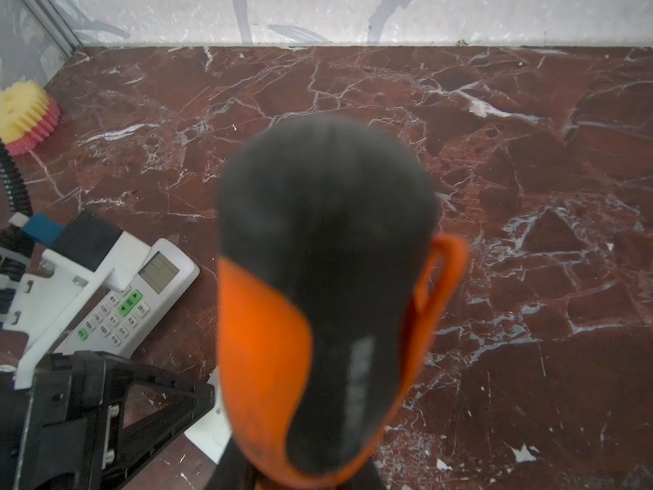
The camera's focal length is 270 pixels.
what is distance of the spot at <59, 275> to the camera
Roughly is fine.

0.14m

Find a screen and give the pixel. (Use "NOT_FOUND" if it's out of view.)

<160, 272>

